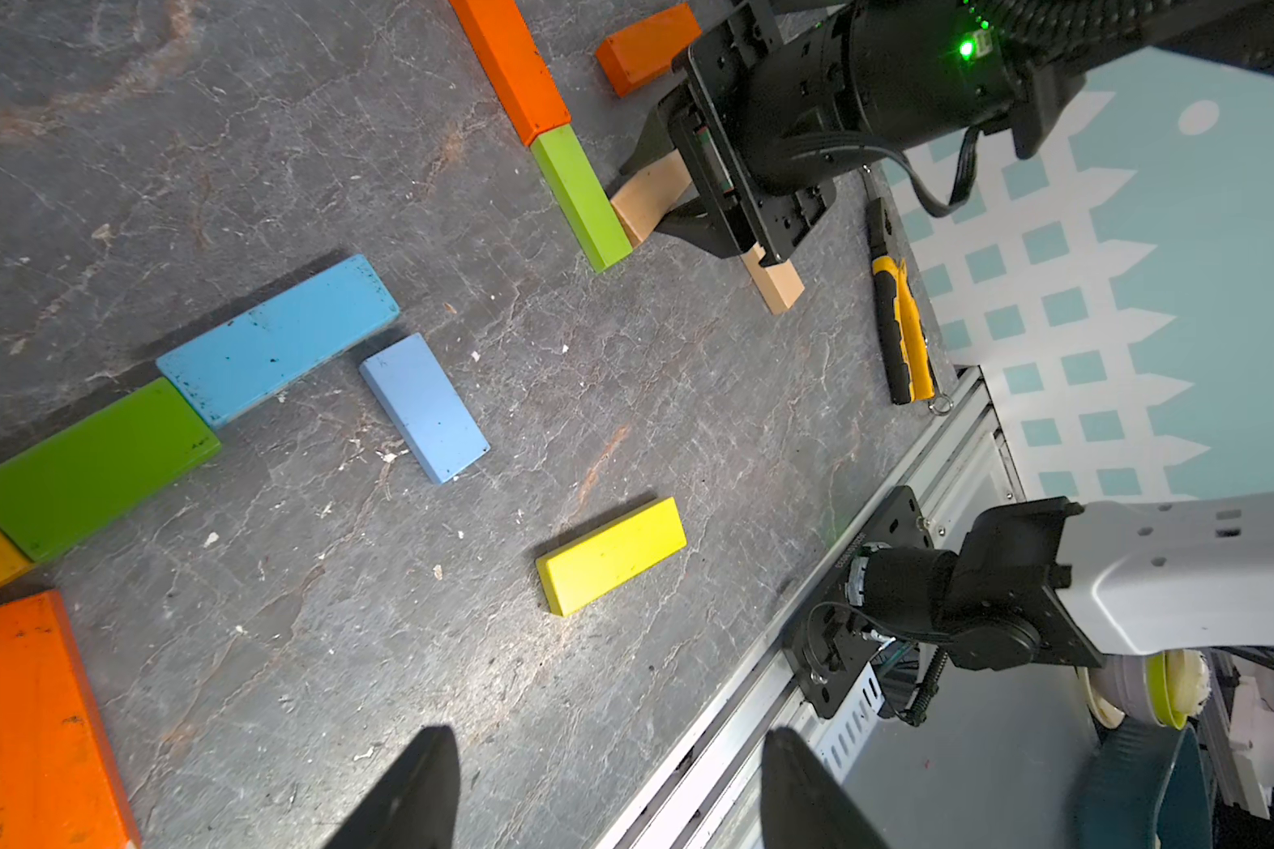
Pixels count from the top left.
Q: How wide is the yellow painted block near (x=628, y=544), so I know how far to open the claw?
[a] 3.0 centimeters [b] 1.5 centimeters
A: a
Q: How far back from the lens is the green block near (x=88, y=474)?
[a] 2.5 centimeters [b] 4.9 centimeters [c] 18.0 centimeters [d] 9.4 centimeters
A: c
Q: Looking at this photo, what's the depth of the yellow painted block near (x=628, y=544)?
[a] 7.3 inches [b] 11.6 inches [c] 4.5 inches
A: b
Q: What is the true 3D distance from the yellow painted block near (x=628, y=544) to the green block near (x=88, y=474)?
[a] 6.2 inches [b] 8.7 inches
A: b
